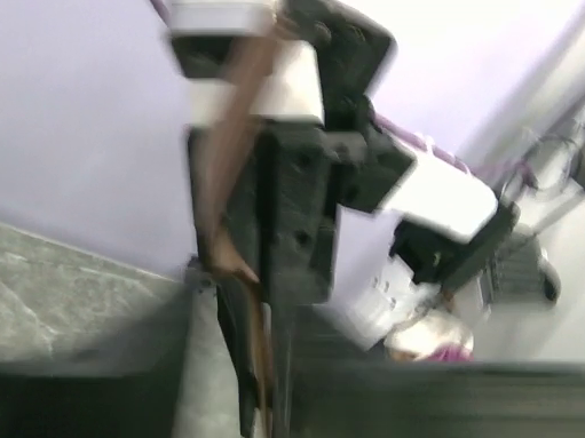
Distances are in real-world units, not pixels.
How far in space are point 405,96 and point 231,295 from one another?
66.7 cm

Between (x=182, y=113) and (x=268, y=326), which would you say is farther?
(x=182, y=113)

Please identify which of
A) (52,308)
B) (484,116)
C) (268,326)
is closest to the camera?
(268,326)

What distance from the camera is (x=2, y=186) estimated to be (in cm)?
69.2

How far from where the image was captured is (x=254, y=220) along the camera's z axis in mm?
186

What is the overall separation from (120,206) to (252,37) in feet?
2.172

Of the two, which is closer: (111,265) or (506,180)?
(111,265)

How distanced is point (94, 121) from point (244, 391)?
61.2 cm

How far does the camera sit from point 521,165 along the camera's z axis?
33.80 inches

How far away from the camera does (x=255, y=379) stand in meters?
0.178

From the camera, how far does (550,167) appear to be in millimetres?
847

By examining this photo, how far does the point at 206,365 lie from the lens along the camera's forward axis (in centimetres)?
70.3

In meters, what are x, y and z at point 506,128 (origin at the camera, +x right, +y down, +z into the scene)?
(0.394, -0.167, 0.853)

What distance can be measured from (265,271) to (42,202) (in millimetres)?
679

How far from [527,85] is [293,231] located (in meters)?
0.783

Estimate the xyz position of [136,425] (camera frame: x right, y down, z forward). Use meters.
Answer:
(-0.027, 0.036, 0.075)

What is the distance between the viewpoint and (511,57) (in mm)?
771

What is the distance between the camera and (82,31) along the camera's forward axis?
602 millimetres

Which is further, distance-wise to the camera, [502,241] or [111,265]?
[111,265]

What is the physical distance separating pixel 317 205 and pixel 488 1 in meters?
0.681

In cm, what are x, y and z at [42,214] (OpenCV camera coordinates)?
(-42.6, -0.8, 73.4)

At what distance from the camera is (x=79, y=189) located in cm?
72.6

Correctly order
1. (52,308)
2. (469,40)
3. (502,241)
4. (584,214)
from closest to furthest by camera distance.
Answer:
(502,241), (52,308), (469,40), (584,214)
